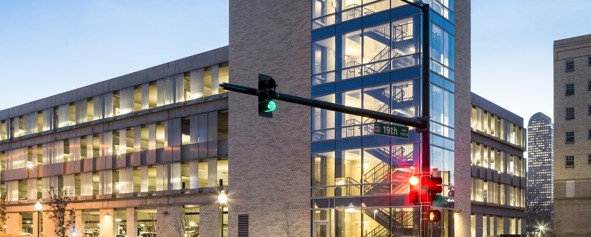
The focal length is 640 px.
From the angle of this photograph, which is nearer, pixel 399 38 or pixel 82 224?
pixel 399 38

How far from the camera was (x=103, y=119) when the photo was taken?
51642mm

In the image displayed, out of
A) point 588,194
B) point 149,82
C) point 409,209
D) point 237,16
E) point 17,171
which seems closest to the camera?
point 409,209

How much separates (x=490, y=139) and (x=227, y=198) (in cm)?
2570

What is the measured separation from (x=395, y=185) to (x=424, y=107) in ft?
40.1

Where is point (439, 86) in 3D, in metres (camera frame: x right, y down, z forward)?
(7.55, -1.67, 34.16)

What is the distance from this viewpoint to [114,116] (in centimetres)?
5089

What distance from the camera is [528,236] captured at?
66.6 meters

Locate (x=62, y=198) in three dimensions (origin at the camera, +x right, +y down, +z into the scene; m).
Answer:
(-19.10, 6.55, 51.55)

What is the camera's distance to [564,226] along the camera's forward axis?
241ft

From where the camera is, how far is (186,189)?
44.2m

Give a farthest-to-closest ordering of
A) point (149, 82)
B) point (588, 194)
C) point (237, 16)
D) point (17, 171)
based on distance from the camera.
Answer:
point (588, 194), point (17, 171), point (149, 82), point (237, 16)

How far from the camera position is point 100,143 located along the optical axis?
2047 inches

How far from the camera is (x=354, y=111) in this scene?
720 inches

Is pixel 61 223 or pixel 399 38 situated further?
pixel 61 223

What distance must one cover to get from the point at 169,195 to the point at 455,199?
2018 centimetres

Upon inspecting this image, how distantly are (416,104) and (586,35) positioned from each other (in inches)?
2001

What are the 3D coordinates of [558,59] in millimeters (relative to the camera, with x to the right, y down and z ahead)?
(30403, -6793, 76115)

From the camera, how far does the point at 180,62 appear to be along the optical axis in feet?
151

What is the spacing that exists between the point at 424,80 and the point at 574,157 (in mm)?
59422

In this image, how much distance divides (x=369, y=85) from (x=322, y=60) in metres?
3.82

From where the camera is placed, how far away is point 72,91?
2234 inches

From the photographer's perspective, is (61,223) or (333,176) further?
(61,223)
